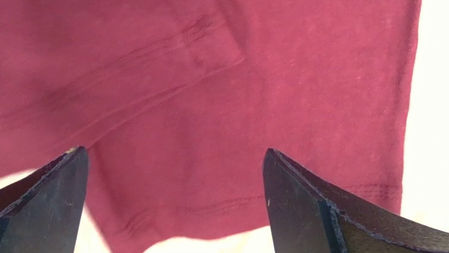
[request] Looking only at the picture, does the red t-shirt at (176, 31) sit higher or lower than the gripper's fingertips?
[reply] In the picture, the red t-shirt at (176, 31) appears higher than the gripper's fingertips.
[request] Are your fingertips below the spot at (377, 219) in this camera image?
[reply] No.
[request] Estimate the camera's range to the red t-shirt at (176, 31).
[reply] Maybe 19.1 centimeters.
